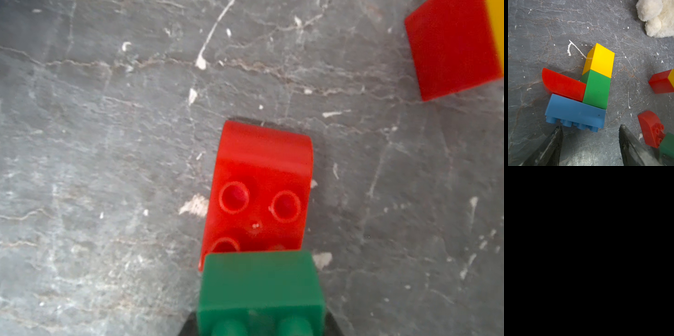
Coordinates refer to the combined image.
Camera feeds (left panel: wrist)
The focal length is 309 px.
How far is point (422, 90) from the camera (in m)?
0.12
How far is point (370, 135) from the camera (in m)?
0.12
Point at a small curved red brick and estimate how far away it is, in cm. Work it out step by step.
Pixel: (259, 180)
Edge pixels: (210, 195), (307, 210)
Span in pixels = √((307 - 210)² + (210 - 195)²) = 98 px
True span ≈ 3.1 cm
Distance = focal length · true span / span in pixels = 309 · 3.1 / 98 = 9.8 cm
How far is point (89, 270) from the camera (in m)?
0.11
